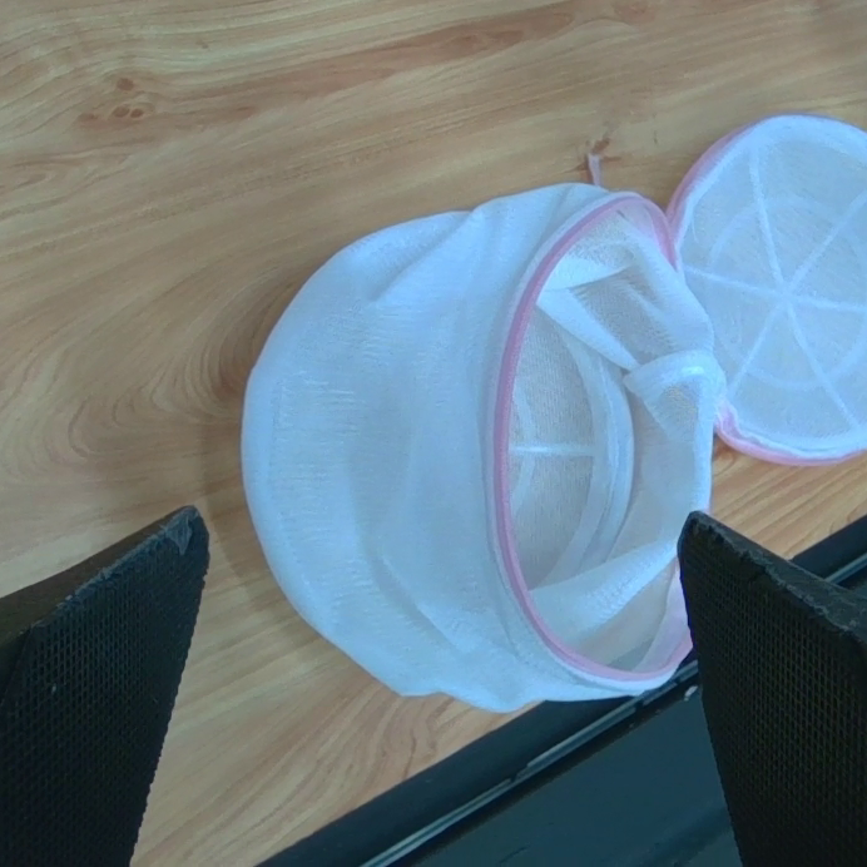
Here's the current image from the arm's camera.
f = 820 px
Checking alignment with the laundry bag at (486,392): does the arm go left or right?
right
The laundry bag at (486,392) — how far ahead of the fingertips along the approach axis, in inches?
3.1 inches
